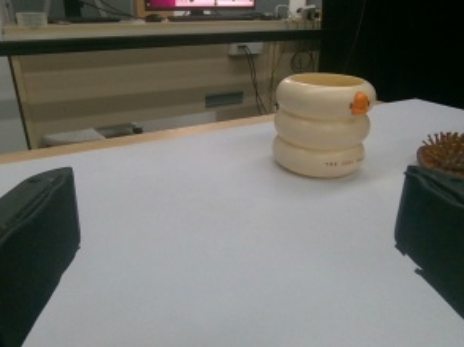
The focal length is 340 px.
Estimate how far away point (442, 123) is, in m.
0.550
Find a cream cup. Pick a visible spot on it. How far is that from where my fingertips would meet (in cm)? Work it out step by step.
Where the fingertips would meet: pixel (228, 182), depth ≈ 11.4 cm
Cream cup: pixel (324, 126), depth ≈ 34.7 cm
Forward = object depth − fingertip depth = 34.7 − 11.4 = 23.3 cm
Right of the fingertips ≈ 11.7 cm
Down from the fingertips ≈ -4.1 cm
Total distance = √(forward² + right² + down²) = √(23.3² + 11.7² + (-4.1)²) = 26.4 cm
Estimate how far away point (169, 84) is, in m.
1.573
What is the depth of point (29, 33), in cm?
122.4
